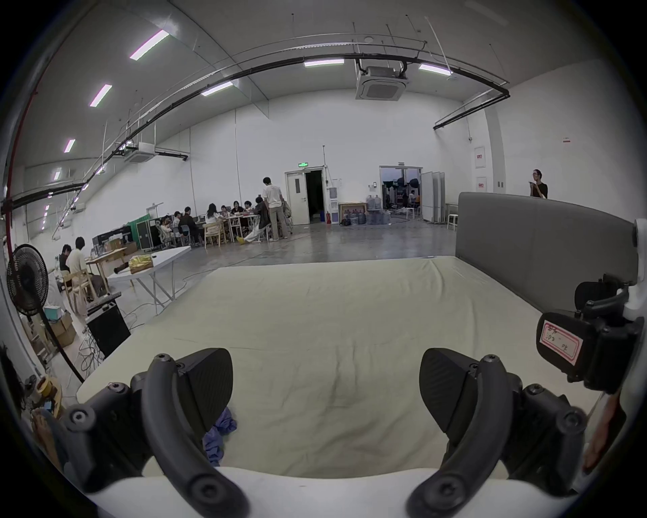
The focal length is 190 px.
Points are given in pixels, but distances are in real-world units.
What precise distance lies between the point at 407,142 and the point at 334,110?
9.373ft

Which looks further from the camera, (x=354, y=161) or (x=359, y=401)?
(x=354, y=161)

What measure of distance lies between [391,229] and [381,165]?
99.74 inches

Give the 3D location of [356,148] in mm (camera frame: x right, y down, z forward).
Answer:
(1128, -3839, 5883)

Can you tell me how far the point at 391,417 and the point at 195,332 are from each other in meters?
0.79

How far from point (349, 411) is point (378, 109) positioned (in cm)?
779.7

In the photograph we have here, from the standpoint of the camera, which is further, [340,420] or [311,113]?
[311,113]

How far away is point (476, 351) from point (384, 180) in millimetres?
6975

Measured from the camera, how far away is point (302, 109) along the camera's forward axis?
17.968ft

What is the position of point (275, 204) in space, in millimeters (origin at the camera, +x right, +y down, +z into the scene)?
(-1196, -1349, 4500)

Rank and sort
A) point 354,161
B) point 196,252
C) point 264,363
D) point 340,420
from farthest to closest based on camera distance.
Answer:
point 354,161, point 196,252, point 264,363, point 340,420

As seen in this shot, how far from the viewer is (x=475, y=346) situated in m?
0.47

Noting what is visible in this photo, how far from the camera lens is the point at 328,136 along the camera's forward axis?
18.999 ft

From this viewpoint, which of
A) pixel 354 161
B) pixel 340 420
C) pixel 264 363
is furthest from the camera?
pixel 354 161

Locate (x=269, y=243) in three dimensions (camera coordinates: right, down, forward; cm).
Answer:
(-130.4, -37.7, 447.6)

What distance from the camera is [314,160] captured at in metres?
6.10

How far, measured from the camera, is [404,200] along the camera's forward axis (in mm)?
6742

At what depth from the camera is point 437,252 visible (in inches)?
122.29

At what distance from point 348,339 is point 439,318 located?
379mm

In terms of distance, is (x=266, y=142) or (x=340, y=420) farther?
(x=266, y=142)

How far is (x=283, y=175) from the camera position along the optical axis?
631.9 cm

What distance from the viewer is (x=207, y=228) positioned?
4524 mm

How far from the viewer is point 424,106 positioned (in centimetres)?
501.5
